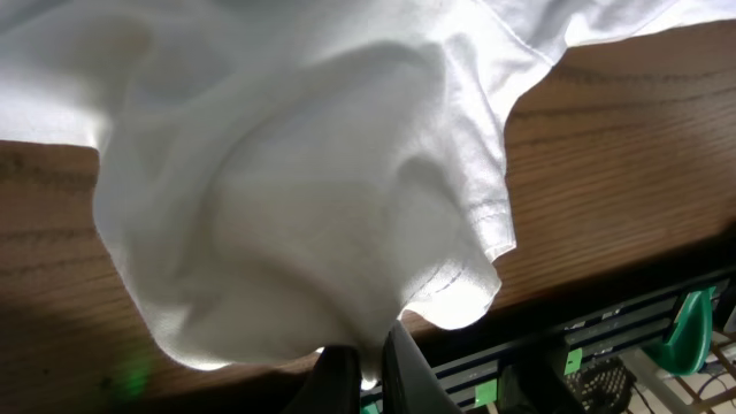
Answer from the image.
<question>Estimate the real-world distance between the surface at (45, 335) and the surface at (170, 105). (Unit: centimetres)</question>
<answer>That's roughly 12.7 centimetres.</answer>
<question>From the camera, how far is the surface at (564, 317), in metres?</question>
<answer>Depth: 0.228 metres.</answer>
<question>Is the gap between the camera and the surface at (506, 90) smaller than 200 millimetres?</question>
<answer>yep</answer>
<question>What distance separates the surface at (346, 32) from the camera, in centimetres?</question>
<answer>Estimated at 12.1 centimetres.</answer>
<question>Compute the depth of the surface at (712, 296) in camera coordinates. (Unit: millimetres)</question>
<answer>251 millimetres, roughly.</answer>
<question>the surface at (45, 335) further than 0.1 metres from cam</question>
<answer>yep</answer>
